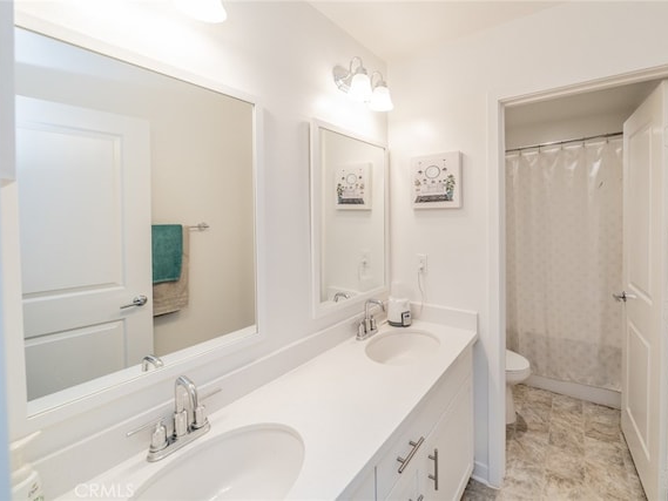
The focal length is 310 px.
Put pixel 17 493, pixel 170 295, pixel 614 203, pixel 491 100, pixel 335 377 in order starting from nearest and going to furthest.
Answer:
pixel 17 493, pixel 170 295, pixel 335 377, pixel 491 100, pixel 614 203

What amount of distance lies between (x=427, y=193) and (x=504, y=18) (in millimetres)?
908

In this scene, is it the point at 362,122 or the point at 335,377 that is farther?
the point at 362,122

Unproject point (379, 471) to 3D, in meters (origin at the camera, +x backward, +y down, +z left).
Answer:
(-0.85, 0.60, -0.13)

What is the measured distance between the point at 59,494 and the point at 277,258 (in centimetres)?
85

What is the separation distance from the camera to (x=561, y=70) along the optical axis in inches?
56.4

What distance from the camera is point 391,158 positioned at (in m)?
1.96

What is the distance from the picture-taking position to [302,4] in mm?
1365

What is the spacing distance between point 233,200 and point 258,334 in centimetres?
50

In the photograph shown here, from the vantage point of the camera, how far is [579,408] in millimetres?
2329

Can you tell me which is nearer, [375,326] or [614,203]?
[375,326]

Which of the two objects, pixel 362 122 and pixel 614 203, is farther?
pixel 614 203

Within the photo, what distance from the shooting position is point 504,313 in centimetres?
166

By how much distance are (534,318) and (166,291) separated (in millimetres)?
2846

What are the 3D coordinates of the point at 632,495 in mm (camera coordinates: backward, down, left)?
(-1554, 1257, -1528)

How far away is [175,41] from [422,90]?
1350 millimetres

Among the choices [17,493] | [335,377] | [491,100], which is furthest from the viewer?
[491,100]

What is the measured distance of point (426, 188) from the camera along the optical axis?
5.87 feet

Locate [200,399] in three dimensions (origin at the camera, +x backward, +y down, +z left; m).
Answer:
(-0.98, 0.46, 0.41)

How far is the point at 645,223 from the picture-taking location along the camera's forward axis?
5.13 feet

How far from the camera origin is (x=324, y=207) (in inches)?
59.1

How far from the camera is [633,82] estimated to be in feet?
4.39

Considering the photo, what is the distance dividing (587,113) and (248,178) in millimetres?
2767
